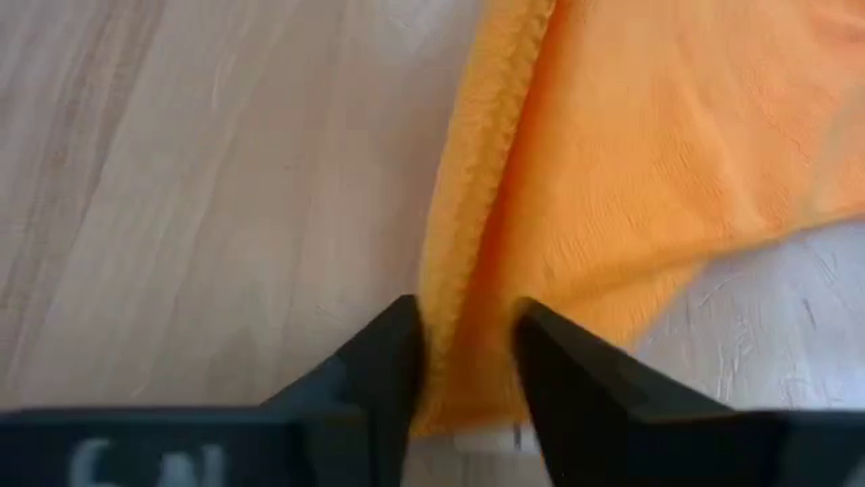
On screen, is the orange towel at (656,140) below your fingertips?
No
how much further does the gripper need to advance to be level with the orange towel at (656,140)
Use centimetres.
6.1 centimetres
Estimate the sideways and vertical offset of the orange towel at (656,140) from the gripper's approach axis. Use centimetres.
Right: 6.6 centimetres, up: 3.6 centimetres
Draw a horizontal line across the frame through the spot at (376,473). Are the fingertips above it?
Yes
